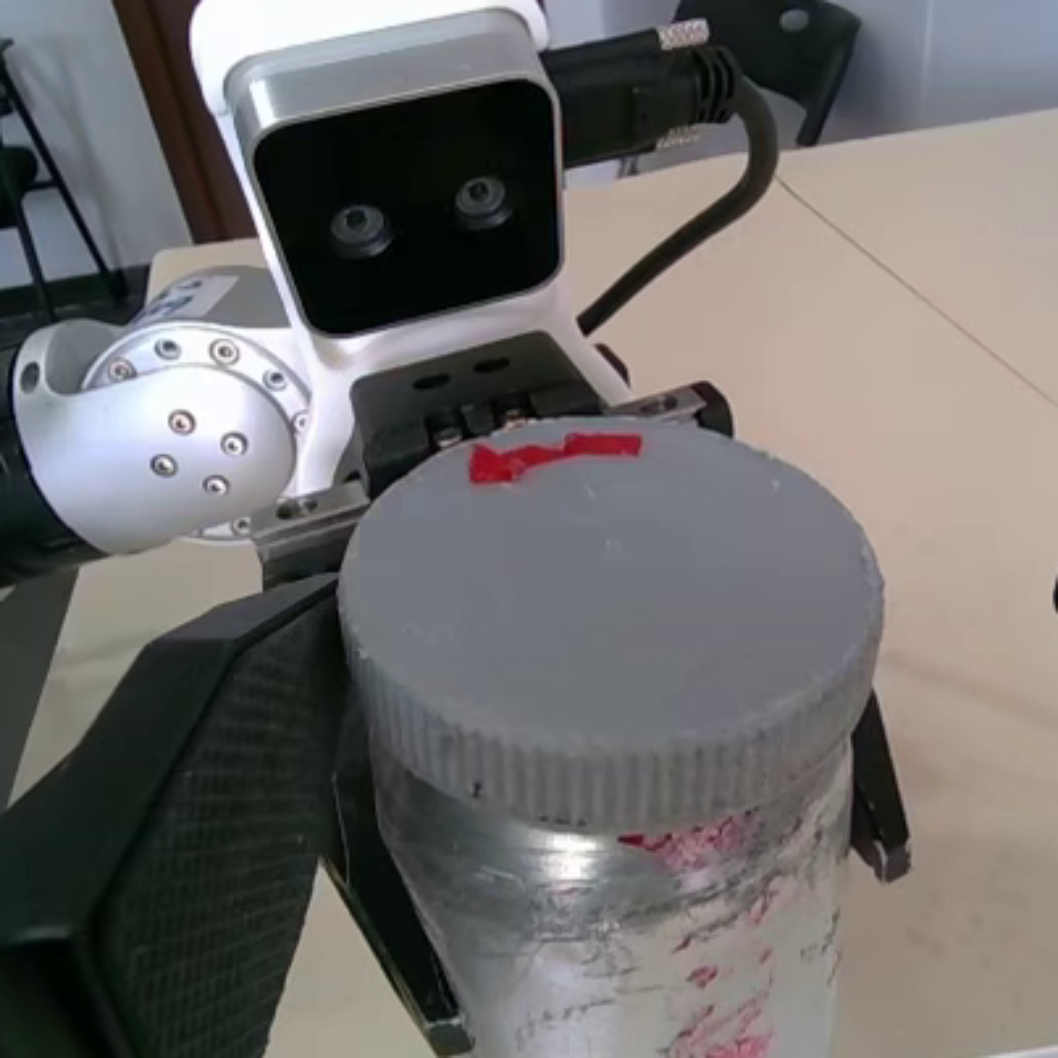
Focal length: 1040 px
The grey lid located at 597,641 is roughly 4 centimetres across.
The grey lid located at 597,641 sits 8 centimetres from the camera.
